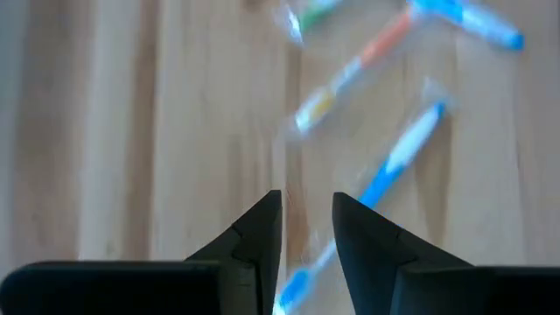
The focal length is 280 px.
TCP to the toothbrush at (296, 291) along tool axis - 48 millimeters
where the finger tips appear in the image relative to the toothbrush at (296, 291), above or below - above
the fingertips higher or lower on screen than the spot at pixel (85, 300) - higher
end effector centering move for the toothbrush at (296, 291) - 1 millimeter to the left and 89 millimeters down
